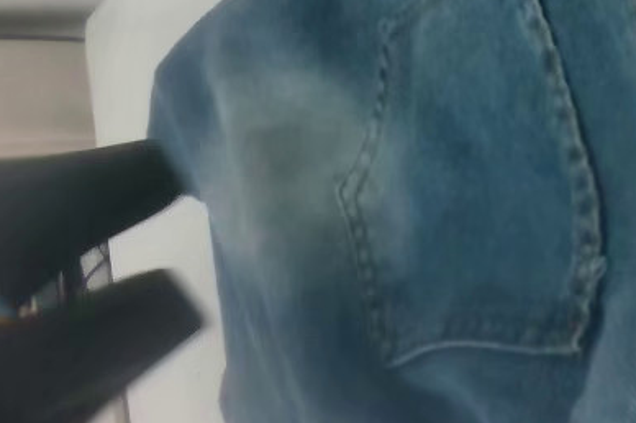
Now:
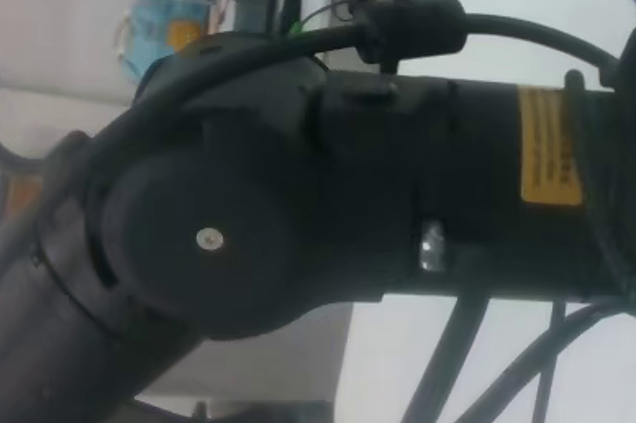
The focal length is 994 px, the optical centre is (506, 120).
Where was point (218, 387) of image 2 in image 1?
out of view
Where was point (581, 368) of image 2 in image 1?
out of view
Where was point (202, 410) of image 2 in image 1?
out of view
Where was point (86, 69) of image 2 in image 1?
out of view
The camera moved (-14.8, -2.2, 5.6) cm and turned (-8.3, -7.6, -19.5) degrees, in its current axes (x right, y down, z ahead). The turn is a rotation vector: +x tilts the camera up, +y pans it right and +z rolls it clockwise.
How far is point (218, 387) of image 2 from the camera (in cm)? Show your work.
Same point in image 1: out of view, so can't triangulate
Estimated depth: about 300.6 cm
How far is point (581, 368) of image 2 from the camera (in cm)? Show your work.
Same point in image 1: out of view, so can't triangulate
Estimated depth: about 51.1 cm
